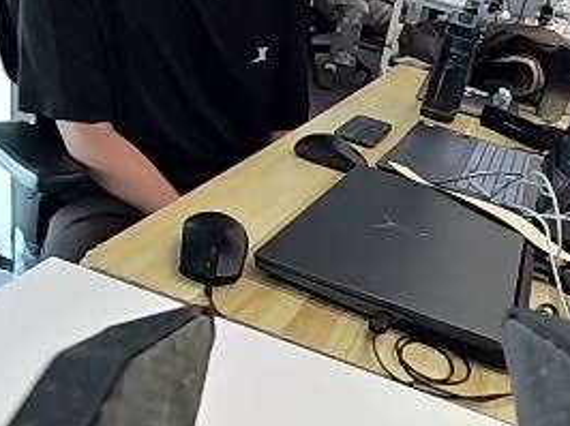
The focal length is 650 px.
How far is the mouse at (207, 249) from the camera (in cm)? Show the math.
Actual size: about 5.7 cm
Edges: (181, 249), (247, 249)
Size in pixels = 247 - 181 = 66 px
Depth = focal length * actual size / size in pixels = 650 * 5.7 / 66 = 56.1 cm
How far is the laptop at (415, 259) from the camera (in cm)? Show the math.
Actual size: about 24.9 cm
Edges: (305, 212), (525, 307)
Size in pixels = sqrt((525 - 305)^2 + (307 - 212)^2) = 240 px
Depth = focal length * actual size / size in pixels = 650 * 24.9 / 240 = 67.4 cm
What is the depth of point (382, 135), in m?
1.10
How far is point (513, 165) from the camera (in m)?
1.11
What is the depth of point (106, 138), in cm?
96.2
